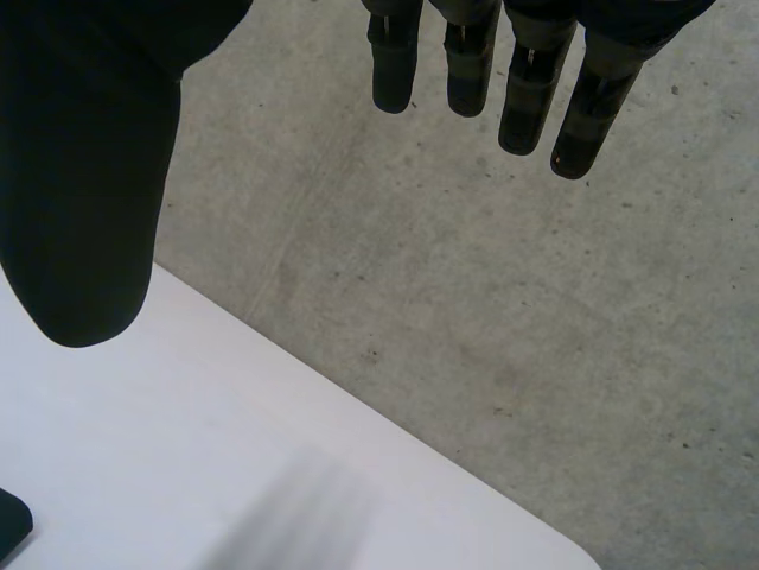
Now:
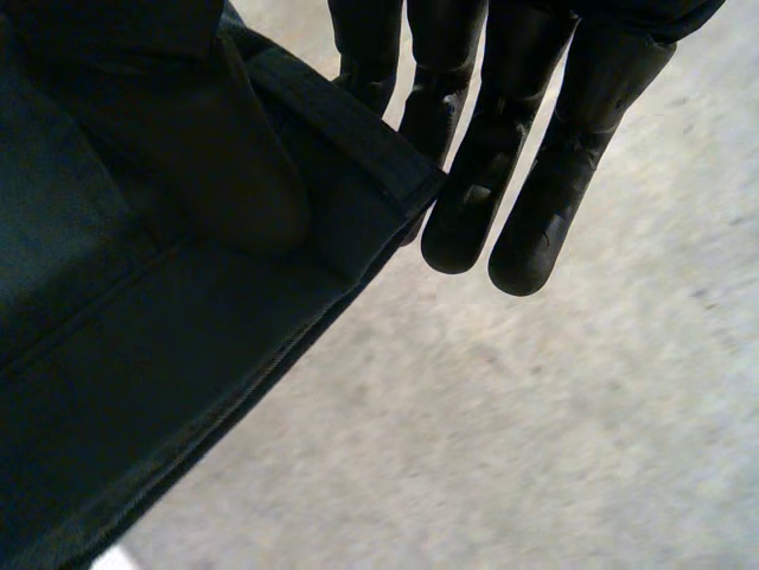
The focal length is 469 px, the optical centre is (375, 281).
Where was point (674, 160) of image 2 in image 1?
out of view
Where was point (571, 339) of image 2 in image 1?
[716, 39]
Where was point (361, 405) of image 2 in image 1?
[485, 177]
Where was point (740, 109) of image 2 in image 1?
out of view
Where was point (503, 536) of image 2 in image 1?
[658, 267]
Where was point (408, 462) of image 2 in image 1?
[546, 220]
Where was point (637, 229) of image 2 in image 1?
out of view
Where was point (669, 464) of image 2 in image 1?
out of view
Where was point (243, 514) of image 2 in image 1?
[394, 305]
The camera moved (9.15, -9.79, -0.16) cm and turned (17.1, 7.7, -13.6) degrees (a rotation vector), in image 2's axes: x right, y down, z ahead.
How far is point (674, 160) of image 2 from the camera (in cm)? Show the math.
Same point in image 1: out of view, so can't triangulate
Estimated depth ≈ 71.4 cm
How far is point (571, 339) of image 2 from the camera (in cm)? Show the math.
Same point in image 1: (716, 39)
Lens distortion: small
Corrected for the turn = (716, 39) rotated by (-17.1, -7.7, 13.6) degrees = (632, 272)
Shift in y = 272 - 339 = -67 px
Pixels from centre = 272 - 281 = -9 px
Depth = (focal length * move down - pixels from centre * move ahead) / shift = (469 * (-9.79) - (-9) * (-0.16)) / (-67) = (-4591.51 - 1.44) / (-67) = -4592.95 / (-67) = 68.6 cm
